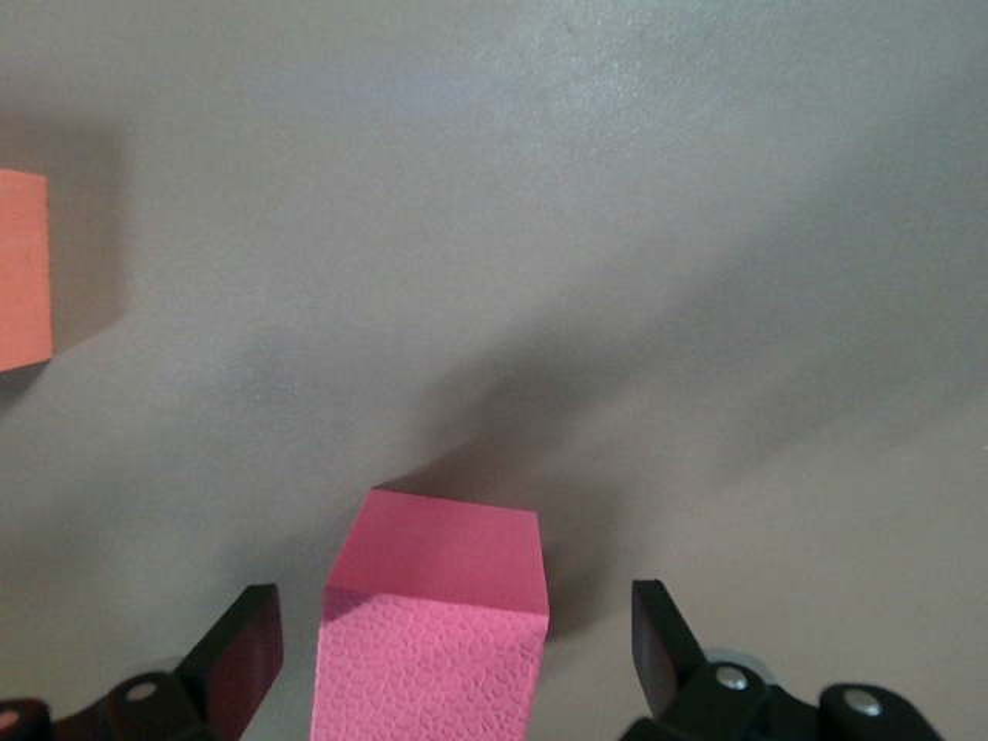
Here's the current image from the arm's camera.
Am I closer to the orange cube seen at (x=19, y=272) or to the red block seen at (x=440, y=619)?
=> the red block
